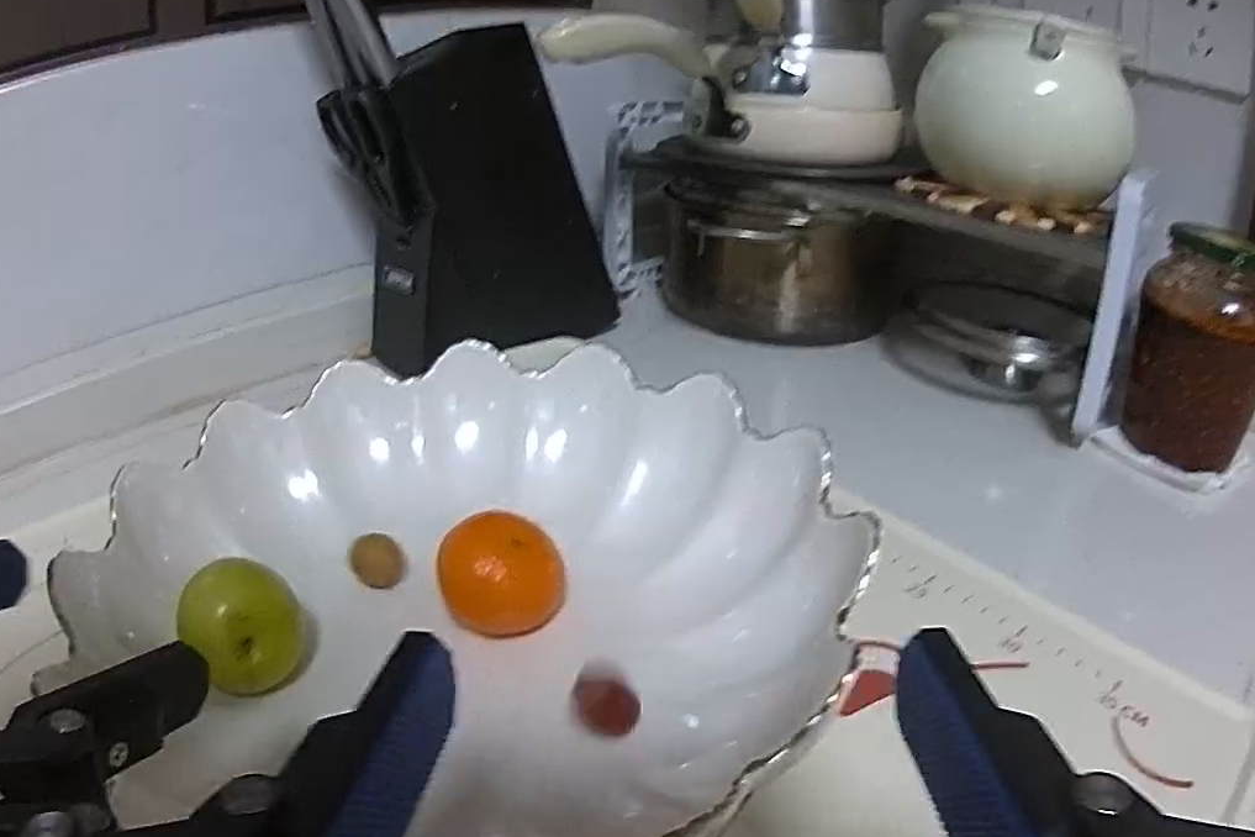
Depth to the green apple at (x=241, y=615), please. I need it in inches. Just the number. 8.7
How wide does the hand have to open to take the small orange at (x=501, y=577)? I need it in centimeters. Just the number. 4.6
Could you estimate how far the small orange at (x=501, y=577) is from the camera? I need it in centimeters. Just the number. 26.1
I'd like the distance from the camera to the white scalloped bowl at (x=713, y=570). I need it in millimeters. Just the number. 298
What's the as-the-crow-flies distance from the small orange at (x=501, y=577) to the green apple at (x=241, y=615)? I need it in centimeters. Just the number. 9.4
